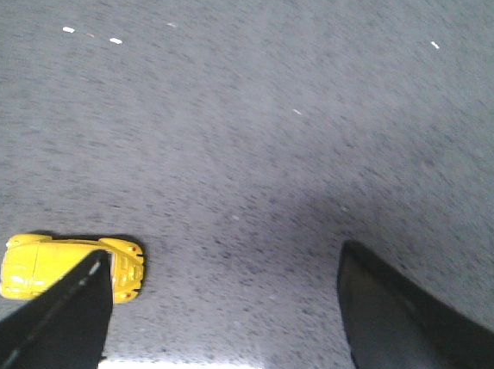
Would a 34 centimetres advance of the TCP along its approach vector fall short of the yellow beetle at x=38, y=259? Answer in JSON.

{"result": false}

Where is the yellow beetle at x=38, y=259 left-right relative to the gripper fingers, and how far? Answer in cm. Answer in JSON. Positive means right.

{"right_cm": -13.5}

